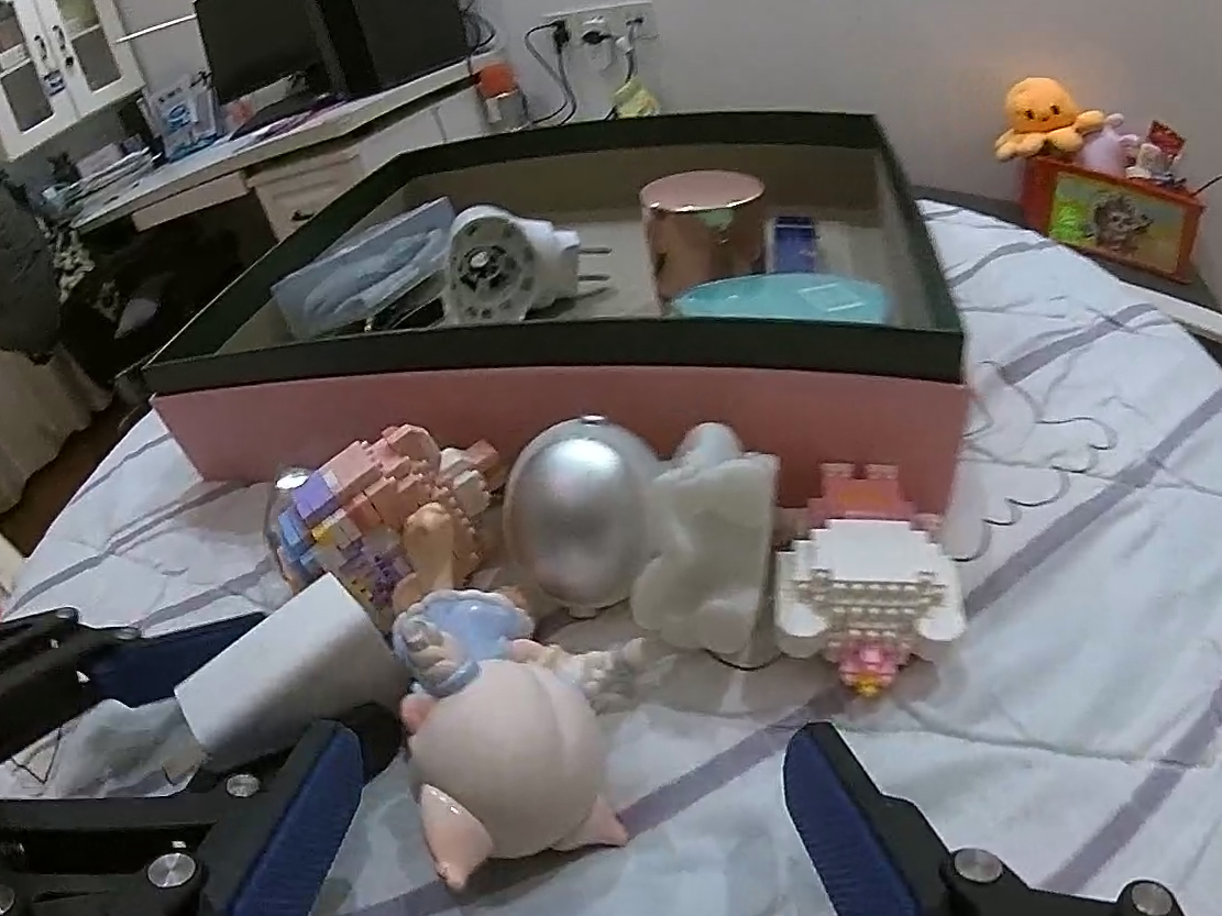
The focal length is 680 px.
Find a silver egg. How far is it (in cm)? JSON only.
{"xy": [583, 519], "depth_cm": 15.7}
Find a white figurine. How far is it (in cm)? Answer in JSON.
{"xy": [709, 552], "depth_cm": 14.0}
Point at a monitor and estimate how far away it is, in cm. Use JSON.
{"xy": [275, 35], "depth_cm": 118.1}
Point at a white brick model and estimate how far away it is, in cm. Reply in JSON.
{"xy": [869, 596], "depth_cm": 13.4}
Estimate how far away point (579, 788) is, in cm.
12.0
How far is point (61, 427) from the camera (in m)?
2.013
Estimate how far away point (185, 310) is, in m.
1.593
